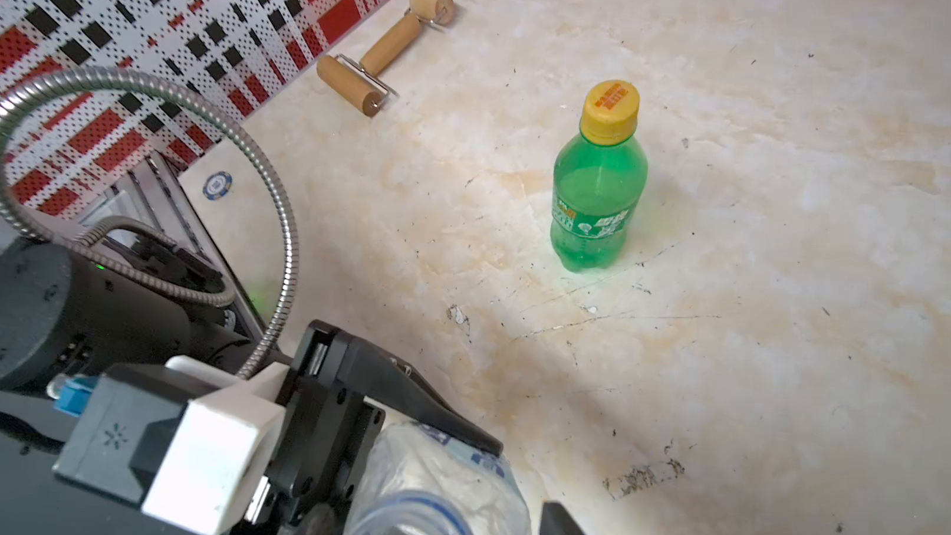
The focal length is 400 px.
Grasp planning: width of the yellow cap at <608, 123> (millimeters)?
29
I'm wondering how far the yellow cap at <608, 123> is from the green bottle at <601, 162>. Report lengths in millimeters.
28
